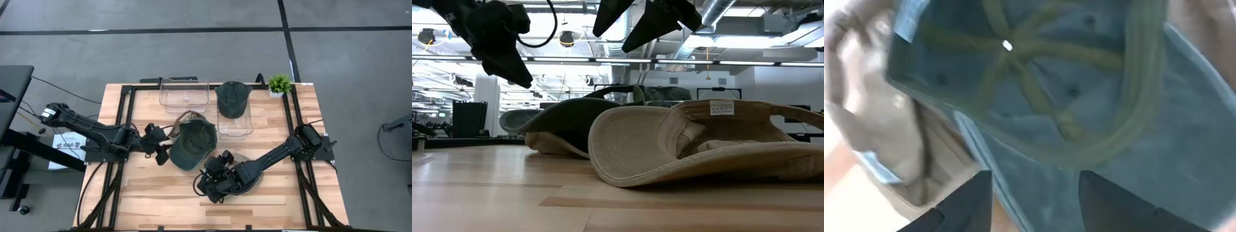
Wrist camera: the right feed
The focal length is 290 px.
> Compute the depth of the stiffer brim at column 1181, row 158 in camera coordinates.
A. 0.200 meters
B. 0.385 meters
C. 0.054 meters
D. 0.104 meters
A
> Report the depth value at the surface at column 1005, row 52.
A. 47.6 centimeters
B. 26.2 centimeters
B
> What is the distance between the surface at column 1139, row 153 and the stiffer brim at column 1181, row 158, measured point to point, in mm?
27 millimeters.
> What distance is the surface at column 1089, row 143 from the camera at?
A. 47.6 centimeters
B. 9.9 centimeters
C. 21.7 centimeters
C
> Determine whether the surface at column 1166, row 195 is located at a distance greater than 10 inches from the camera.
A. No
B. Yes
A
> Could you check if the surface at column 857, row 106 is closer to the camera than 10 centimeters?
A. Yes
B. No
B
